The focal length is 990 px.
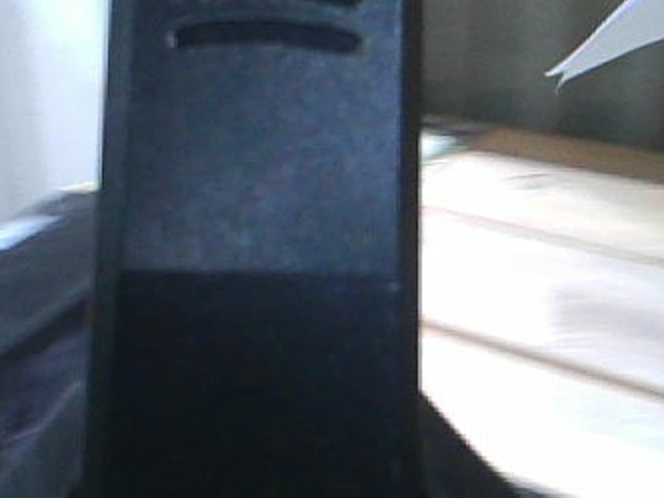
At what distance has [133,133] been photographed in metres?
0.09

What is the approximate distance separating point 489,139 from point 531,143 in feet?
0.17

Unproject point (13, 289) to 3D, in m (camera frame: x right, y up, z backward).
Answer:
(-0.417, -0.053, -1.267)

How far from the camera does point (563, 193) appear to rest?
1.15 meters

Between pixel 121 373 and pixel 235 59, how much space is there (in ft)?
0.10

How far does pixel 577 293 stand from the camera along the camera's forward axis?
105.7 cm

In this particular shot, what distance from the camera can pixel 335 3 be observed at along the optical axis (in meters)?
0.10

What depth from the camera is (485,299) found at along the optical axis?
107.9 centimetres

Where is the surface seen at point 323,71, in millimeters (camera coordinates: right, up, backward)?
(-1, 17, -96)

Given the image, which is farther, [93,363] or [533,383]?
[533,383]

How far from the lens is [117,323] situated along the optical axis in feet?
0.30

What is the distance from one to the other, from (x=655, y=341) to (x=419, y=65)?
0.99m

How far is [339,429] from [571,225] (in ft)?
3.40

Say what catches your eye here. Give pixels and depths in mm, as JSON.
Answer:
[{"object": "stapler", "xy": [255, 263], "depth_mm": 93}]

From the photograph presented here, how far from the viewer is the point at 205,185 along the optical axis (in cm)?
9.4

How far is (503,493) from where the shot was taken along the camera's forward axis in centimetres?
9.8

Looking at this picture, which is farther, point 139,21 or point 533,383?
point 533,383
